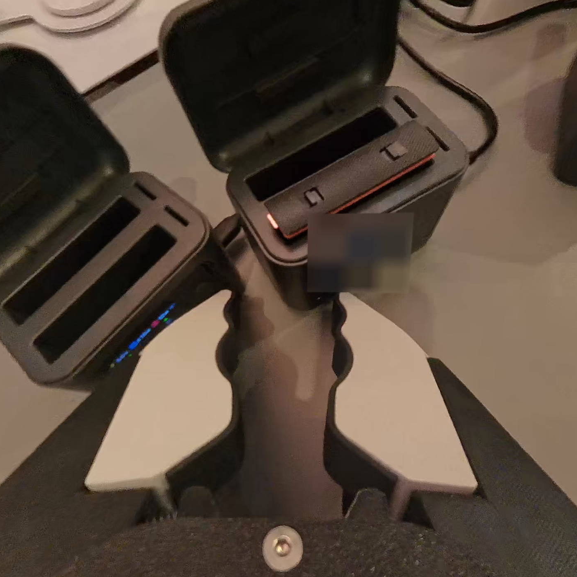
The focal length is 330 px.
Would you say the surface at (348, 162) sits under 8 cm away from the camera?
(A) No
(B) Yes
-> (A) No
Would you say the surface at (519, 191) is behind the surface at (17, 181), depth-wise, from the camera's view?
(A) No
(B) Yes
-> (B) Yes
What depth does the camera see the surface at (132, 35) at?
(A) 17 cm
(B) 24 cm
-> (B) 24 cm
